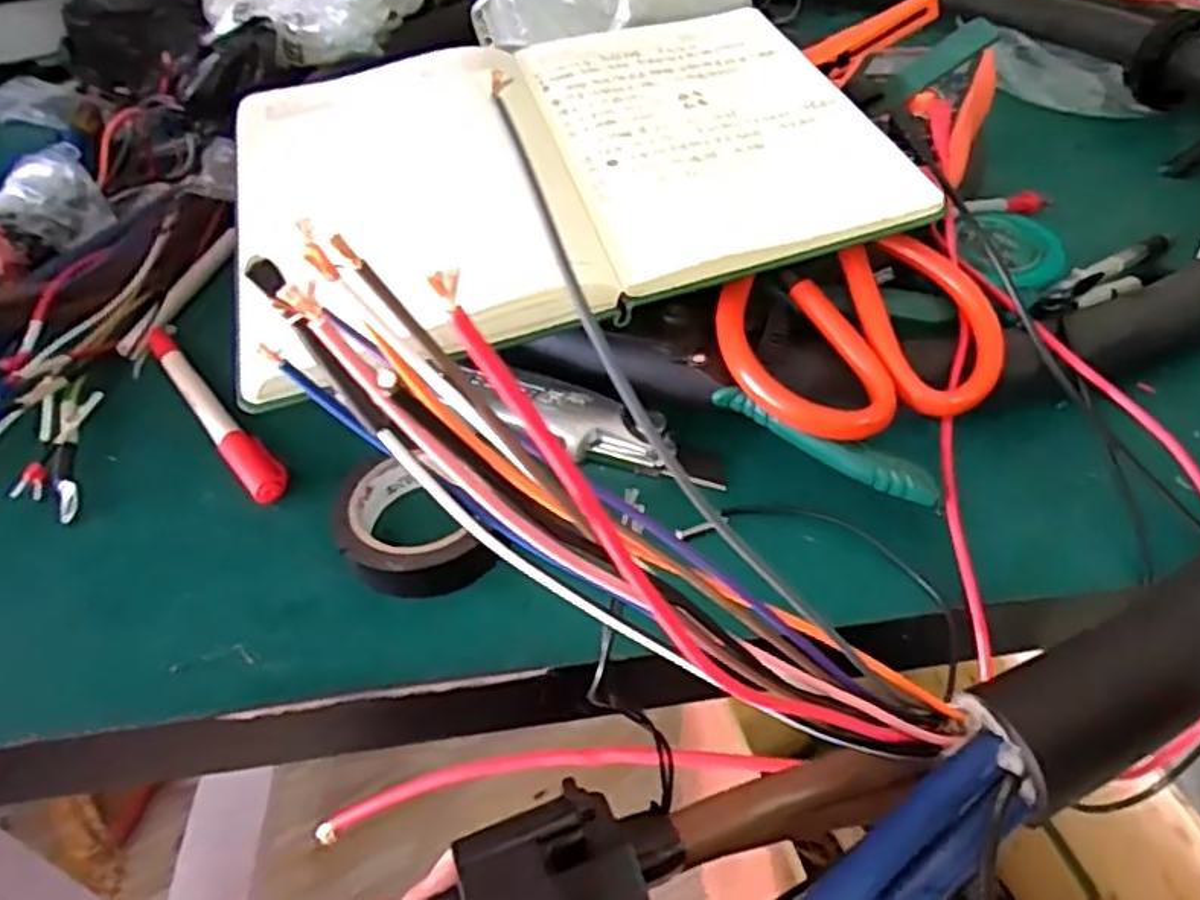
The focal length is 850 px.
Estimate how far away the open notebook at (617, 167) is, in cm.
39.6
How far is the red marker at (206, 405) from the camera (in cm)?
37.0
